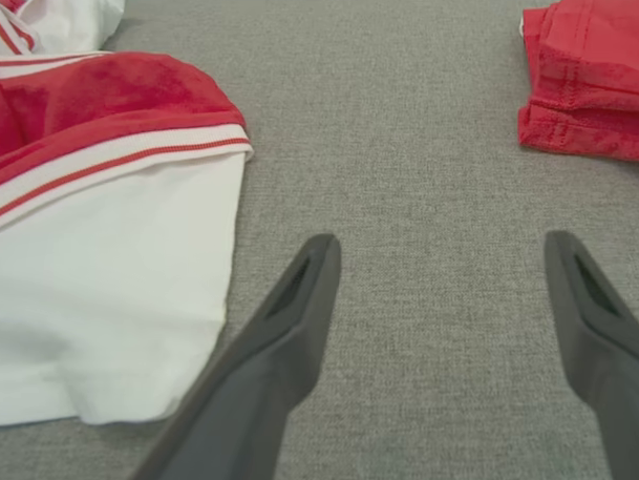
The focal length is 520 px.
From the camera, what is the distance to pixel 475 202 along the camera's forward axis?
19.8cm

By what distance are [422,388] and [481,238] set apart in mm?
61

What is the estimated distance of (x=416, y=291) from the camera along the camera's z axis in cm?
17.6

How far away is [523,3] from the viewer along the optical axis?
0.324 metres

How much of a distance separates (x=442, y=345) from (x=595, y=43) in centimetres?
15.2

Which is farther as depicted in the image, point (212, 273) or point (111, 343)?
point (212, 273)

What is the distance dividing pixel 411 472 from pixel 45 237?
0.152 m

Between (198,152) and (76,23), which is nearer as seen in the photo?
(198,152)

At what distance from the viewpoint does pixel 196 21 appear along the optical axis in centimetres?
34.3

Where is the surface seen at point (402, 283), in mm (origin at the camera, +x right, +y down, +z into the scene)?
(29, 15, 179)

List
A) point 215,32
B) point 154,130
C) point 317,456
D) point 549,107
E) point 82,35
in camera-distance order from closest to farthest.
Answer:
point 317,456 < point 549,107 < point 154,130 < point 82,35 < point 215,32

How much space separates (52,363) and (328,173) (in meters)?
0.115

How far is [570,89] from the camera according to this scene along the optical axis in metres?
0.195

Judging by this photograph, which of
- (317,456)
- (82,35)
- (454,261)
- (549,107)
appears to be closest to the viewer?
(317,456)

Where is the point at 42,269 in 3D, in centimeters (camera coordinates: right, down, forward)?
(-9.4, 1.0, 20.0)

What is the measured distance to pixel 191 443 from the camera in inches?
2.69

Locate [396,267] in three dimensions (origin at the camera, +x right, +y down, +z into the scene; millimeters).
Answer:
(27, 10, 184)

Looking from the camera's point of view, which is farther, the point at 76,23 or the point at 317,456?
the point at 76,23

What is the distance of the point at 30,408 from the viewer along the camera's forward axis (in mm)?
171

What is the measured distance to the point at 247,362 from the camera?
3.10 inches

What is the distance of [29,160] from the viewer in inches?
8.53

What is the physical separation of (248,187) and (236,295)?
0.171ft

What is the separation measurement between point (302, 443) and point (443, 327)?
55 mm
